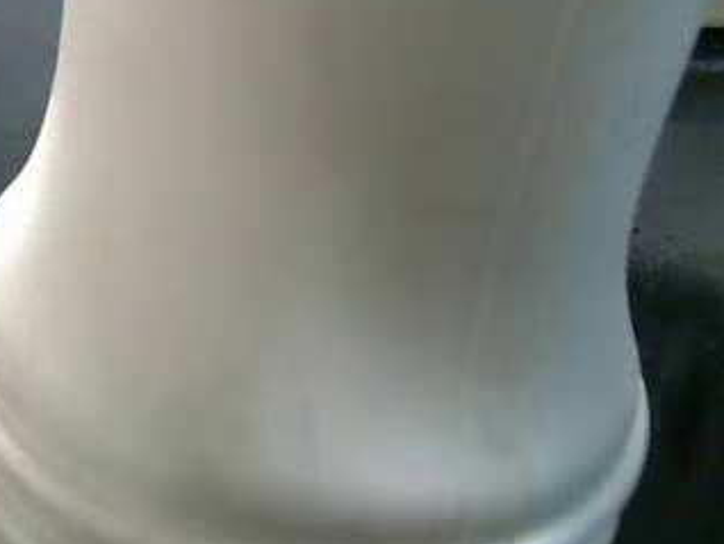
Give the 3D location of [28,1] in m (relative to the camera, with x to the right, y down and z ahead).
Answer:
(-0.084, -0.068, 0.221)

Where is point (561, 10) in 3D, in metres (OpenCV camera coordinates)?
(0.012, -0.015, 0.054)

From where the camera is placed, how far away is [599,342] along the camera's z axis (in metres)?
0.065

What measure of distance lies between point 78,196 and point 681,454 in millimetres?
59

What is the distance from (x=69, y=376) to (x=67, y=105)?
0.059 feet

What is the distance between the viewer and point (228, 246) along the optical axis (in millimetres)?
54

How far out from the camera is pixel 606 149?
0.194 ft

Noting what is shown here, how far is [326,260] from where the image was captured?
0.179 feet

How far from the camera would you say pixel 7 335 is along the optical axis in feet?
0.199

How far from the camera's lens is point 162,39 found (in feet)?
0.177

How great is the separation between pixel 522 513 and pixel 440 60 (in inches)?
1.12

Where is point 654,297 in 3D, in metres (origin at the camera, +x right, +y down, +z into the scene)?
(0.027, 0.002, 0.088)

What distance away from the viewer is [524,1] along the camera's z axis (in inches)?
2.08

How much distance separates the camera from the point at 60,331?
5.8 centimetres

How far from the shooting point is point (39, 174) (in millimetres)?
61

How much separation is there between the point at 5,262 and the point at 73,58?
0.015 meters
